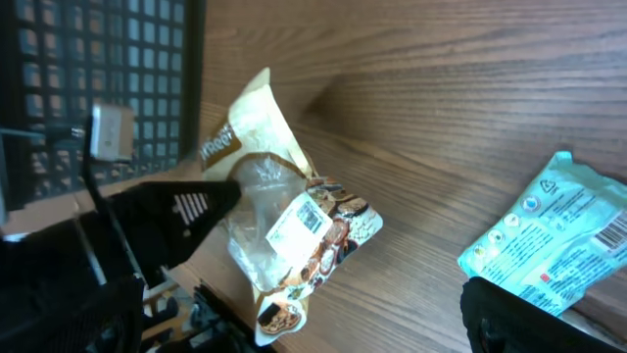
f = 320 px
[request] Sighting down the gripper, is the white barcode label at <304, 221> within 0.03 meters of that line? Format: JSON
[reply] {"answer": false}
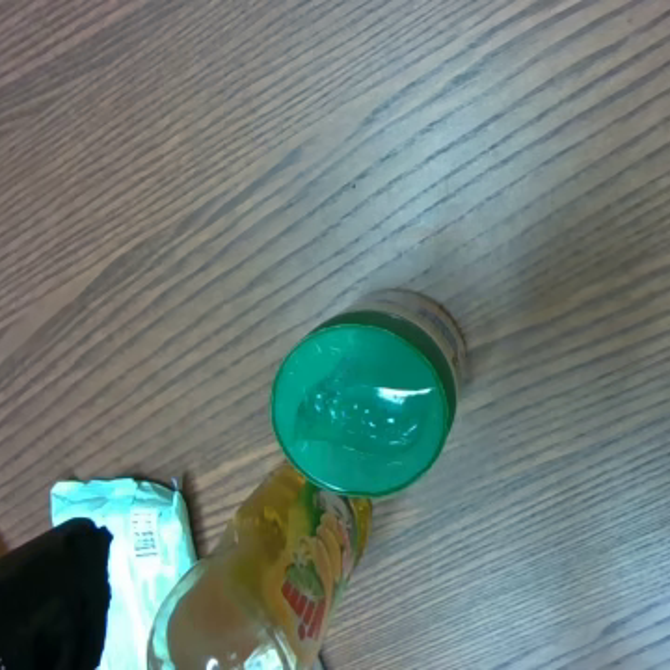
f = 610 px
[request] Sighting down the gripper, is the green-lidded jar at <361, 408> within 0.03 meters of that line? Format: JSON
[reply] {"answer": false}
